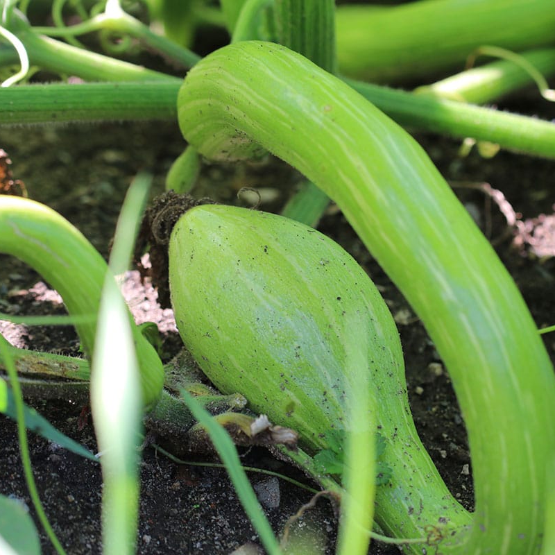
Depth-wise, which is further back, the young butternut squash @ [302, 345] or the green plant stalk @ [381, 97]? Answer: the green plant stalk
